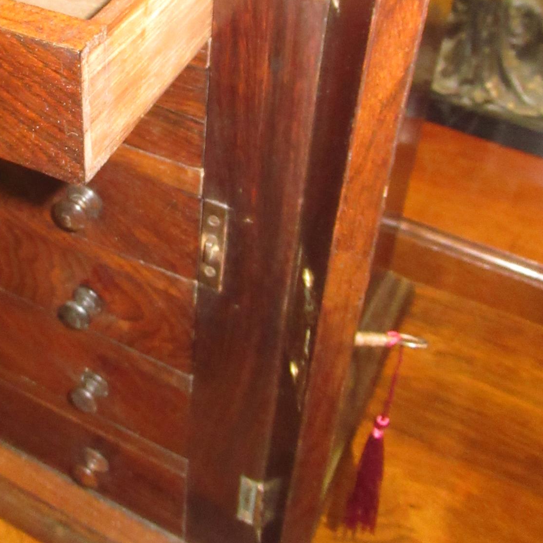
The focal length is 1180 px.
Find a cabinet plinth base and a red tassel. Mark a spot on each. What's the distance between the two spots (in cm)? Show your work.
Cabinet plinth base: at (33, 498), depth ≈ 61.3 cm
Red tassel: at (370, 468), depth ≈ 55.9 cm
Gap across the image ≈ 16.5 cm
Depth gap = 61.3 - 55.9 = 5.4 cm
Straight-line distance = sqrt(gap across the image^2 + depth gap^2) = sqrt(16.5^2 + 5.4^2) = 17.4 cm
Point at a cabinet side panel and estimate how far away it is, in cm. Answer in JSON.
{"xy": [382, 66], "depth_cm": 36.8}
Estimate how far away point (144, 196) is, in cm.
47.8
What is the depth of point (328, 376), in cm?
42.5
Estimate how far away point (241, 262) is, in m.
0.47
